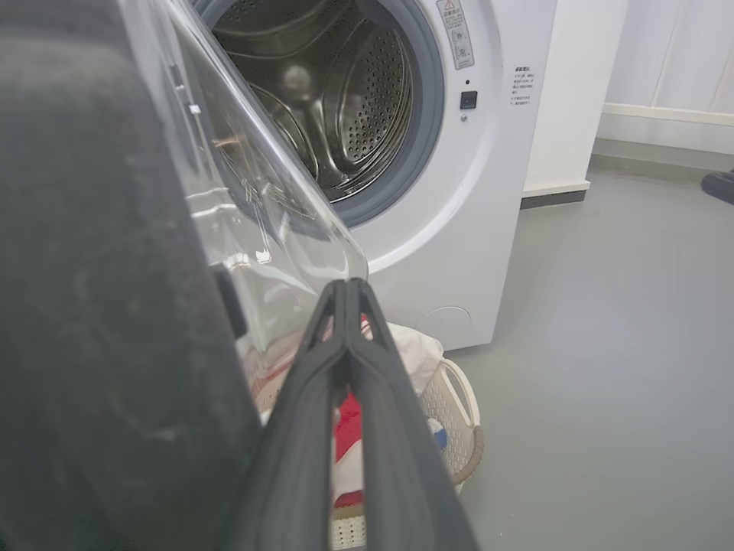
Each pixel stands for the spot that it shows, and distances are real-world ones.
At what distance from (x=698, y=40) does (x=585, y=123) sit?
853 mm

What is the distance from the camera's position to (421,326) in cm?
67.6

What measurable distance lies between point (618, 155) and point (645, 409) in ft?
4.476

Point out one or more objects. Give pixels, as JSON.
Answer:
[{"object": "washing machine door", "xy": [31, 291]}]

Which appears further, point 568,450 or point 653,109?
point 653,109

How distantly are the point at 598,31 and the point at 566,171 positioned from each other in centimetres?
41.8

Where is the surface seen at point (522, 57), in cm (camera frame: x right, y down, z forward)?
(19.4, -27.3, 45.5)

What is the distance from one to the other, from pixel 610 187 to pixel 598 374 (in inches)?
40.56

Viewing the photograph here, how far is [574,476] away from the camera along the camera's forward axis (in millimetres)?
554

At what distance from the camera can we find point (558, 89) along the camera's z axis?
109.6 cm

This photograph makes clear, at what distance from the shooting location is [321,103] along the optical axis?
80.9 centimetres

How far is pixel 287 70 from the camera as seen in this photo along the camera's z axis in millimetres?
760

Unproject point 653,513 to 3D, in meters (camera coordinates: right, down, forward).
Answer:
(0.392, 0.328, 0.502)

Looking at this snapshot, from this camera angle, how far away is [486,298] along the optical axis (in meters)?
0.675

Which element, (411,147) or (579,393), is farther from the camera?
(579,393)

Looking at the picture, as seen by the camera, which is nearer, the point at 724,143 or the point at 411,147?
the point at 411,147

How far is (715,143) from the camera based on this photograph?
5.151ft

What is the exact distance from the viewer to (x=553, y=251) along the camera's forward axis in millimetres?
1072
